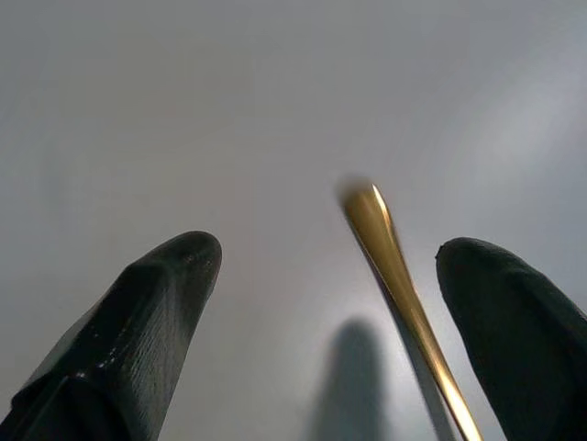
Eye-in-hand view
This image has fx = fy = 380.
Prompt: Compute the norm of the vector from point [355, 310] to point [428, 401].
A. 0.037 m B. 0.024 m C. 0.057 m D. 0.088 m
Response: A. 0.037 m

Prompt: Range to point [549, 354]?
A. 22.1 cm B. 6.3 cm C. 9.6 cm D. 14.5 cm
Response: B. 6.3 cm

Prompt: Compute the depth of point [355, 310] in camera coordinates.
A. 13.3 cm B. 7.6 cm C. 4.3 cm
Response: A. 13.3 cm

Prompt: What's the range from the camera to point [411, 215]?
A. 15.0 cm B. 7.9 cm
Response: A. 15.0 cm

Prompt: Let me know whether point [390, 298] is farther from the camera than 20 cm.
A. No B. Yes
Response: A. No

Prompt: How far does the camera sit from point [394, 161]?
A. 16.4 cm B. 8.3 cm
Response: A. 16.4 cm

